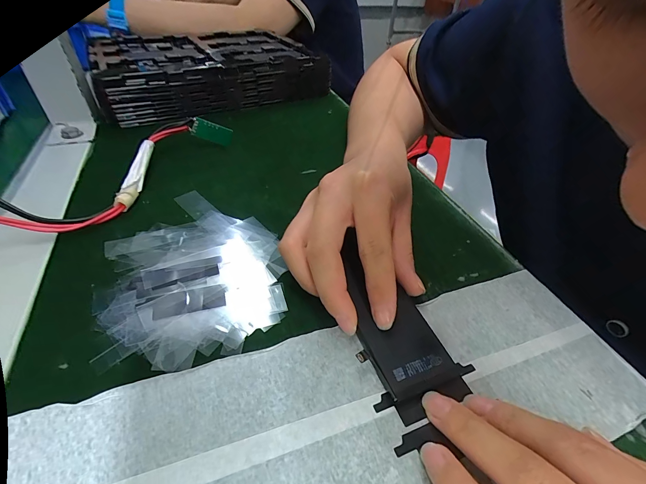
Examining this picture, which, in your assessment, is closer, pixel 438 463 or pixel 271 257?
pixel 438 463

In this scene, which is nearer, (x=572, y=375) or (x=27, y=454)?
(x=27, y=454)

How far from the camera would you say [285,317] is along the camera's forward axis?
0.183m

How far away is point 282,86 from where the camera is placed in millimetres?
401

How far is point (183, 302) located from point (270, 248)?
0.065 meters

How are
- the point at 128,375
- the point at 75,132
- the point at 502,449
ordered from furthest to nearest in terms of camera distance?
1. the point at 75,132
2. the point at 128,375
3. the point at 502,449

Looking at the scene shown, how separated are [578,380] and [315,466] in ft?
0.450

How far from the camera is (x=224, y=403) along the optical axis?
14.7 cm

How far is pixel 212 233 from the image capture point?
9.04 inches

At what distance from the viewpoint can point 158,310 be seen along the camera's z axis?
0.180m

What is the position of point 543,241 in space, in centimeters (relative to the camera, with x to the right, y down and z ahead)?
(16.2, -0.1, 23.4)

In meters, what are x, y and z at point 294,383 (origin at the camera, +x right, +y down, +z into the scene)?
(-0.014, 0.069, 0.156)

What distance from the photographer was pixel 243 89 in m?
0.381

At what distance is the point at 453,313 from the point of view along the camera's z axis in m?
0.189

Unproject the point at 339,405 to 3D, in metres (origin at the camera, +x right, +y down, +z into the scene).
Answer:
(0.007, 0.076, 0.149)

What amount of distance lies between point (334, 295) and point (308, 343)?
0.030 metres

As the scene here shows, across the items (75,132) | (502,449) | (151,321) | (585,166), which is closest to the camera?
(502,449)

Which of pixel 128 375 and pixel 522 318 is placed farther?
pixel 522 318

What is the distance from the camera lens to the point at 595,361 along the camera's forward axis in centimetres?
16.8

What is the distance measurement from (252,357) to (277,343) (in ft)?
0.047

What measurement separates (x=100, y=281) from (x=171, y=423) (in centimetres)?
10.4

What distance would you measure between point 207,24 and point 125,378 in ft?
1.843

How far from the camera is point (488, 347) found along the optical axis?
0.173 m
